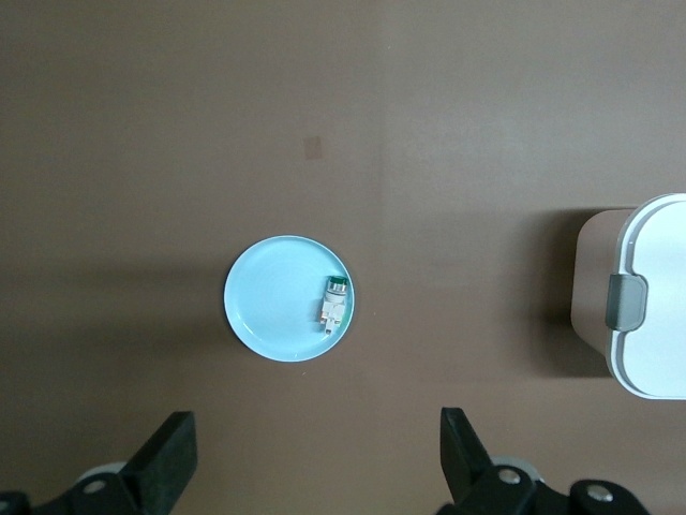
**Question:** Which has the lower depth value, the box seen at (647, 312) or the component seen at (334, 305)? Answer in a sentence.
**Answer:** Of the box seen at (647, 312) and the component seen at (334, 305), the camera is closer to the box.

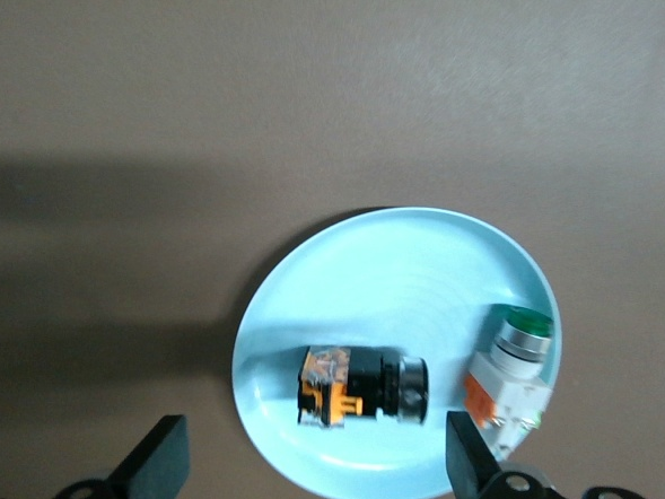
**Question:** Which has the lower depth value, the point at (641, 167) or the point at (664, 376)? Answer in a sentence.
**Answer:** Of the point at (641, 167) and the point at (664, 376), the camera is closer to the point at (641, 167).

